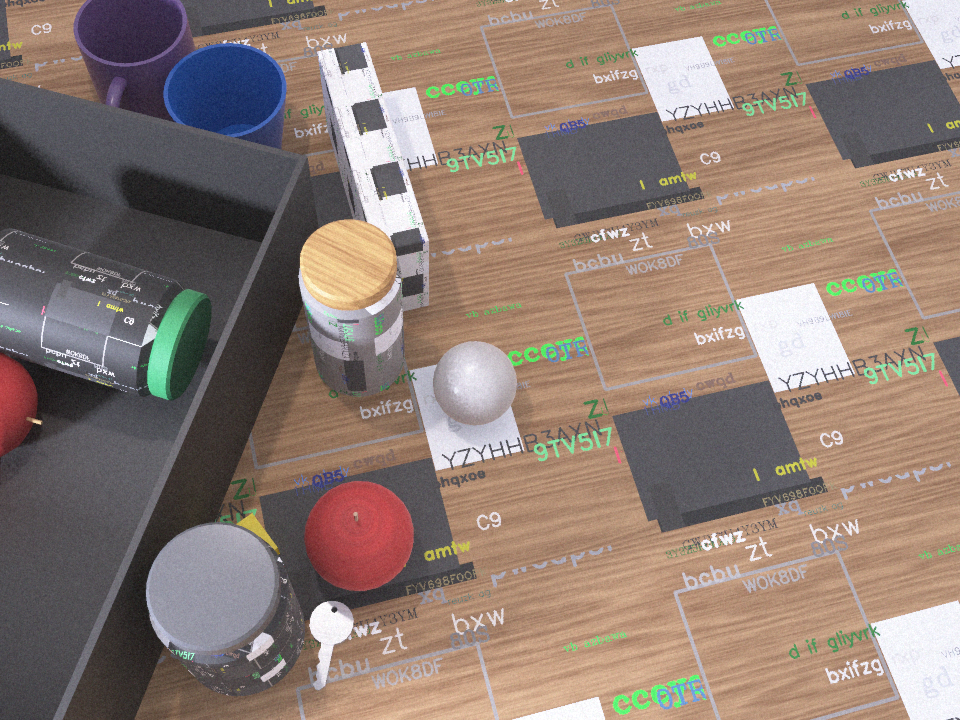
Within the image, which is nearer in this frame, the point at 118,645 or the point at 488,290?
the point at 118,645

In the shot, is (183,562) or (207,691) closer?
(183,562)

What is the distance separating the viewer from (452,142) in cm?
88.4

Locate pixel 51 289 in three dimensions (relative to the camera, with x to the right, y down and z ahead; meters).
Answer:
(-0.265, -0.044, 0.697)

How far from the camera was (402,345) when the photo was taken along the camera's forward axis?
0.761 m

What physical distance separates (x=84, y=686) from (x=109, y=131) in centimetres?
36.9

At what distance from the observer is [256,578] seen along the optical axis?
60.1 centimetres

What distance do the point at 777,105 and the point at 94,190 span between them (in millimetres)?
539

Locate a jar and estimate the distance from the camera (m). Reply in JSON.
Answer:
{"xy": [353, 306], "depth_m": 0.668}

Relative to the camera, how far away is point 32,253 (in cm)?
70.7

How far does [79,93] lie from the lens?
2.921 feet

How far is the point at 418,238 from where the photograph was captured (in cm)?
73.8

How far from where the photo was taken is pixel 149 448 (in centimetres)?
75.5

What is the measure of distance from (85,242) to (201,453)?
24.3cm

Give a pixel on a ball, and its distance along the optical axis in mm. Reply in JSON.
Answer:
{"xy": [474, 383], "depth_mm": 730}

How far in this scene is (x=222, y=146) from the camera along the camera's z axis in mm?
734

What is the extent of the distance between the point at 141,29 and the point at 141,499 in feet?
1.224

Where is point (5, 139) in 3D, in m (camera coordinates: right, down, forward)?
(-0.339, -0.157, 0.803)
